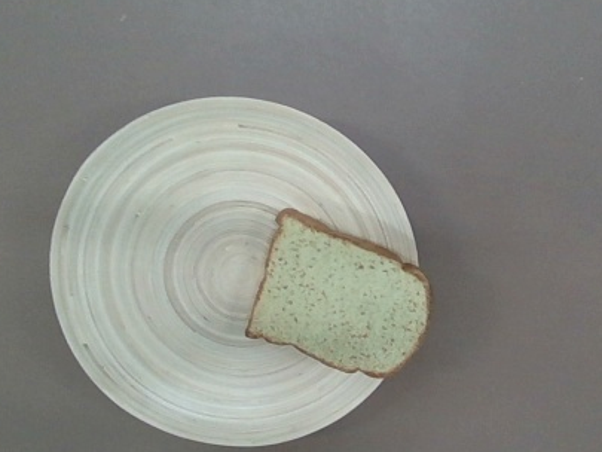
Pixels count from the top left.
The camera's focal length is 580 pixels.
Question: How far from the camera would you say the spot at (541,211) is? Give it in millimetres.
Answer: 490 millimetres.

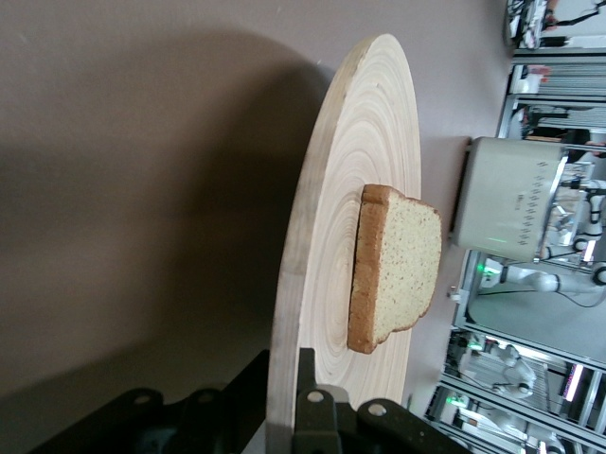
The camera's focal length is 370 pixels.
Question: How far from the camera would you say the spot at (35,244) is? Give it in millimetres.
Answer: 110 millimetres.

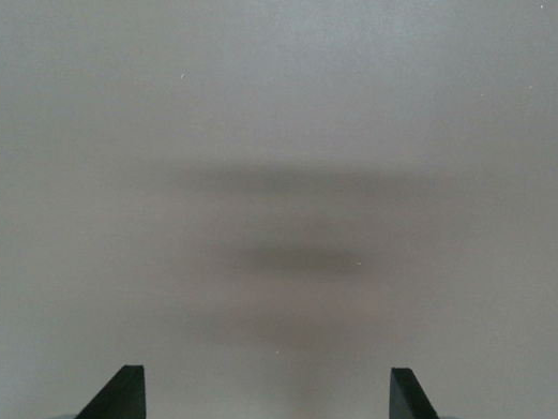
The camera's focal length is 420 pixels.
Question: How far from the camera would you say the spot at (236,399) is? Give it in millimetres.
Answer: 571 millimetres.

